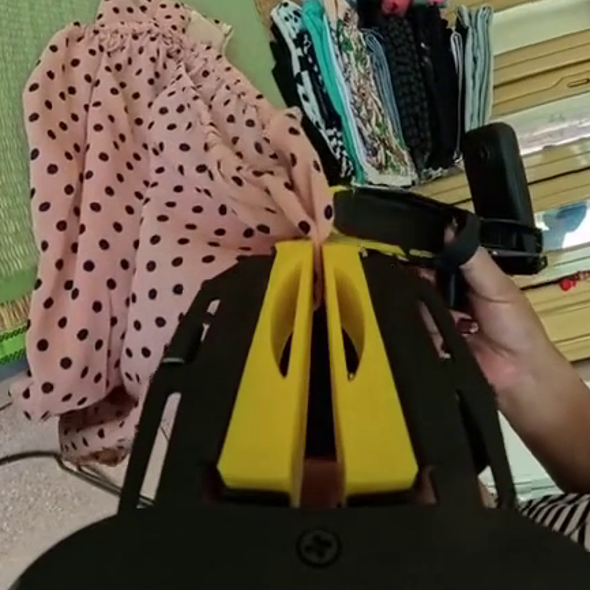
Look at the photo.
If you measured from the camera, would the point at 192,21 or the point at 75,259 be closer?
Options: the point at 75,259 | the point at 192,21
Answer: the point at 75,259
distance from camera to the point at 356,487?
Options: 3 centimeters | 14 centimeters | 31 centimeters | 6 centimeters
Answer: 6 centimeters
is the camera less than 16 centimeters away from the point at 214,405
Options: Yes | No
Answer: Yes
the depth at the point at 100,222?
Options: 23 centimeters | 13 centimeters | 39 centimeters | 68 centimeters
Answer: 23 centimeters
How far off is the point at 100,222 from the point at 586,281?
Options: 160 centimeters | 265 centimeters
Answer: 160 centimeters
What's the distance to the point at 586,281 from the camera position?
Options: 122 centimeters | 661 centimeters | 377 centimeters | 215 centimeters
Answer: 122 centimeters
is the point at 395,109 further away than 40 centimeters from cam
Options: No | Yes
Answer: Yes
